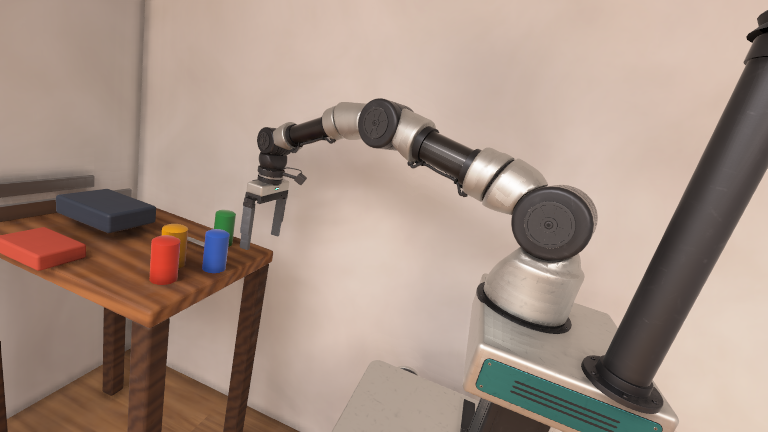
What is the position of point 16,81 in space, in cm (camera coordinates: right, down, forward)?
(-97.6, -35.7, 92.8)

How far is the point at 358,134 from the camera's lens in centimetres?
72.9

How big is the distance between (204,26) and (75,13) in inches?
13.08

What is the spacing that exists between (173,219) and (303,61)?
24.50 inches

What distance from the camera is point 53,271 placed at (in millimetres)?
713

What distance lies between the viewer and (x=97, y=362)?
1.413 metres

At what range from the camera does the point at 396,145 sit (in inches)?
26.05

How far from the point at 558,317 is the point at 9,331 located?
154.7 cm

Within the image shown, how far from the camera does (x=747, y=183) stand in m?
0.345

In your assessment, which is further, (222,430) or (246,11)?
(222,430)

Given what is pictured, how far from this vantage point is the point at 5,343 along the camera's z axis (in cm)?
108.5

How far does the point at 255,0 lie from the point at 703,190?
118.2 centimetres

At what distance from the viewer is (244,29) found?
1088 millimetres

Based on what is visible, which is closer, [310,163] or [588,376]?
[588,376]

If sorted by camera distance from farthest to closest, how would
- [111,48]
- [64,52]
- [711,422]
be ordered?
1. [111,48]
2. [64,52]
3. [711,422]

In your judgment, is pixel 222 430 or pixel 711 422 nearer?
pixel 711 422

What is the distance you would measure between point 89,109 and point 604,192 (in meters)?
1.541

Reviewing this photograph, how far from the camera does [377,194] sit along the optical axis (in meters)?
1.070

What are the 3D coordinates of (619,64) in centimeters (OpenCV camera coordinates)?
(55.8, -35.9, 82.8)

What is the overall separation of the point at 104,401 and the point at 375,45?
157.0 centimetres

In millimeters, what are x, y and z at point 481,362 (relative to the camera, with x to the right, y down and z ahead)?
(128, 193, 460)

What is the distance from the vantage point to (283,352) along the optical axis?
1.303m

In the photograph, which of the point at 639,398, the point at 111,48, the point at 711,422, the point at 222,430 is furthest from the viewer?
the point at 222,430
